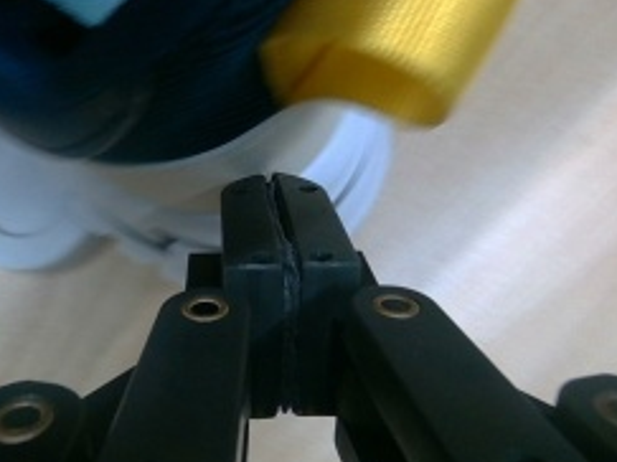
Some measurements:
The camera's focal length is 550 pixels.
The white sole located at (74, 204) has a depth from the camera of 15.5 centimeters.
From the viewpoint of this photo, the surface at (412, 310) is 8.1 centimeters away.
Comparing the surface at (341, 199) with the surface at (570, 41), the nearer to the camera is the surface at (341, 199).
The picture puts the surface at (387, 128) at a depth of 18.3 centimeters.
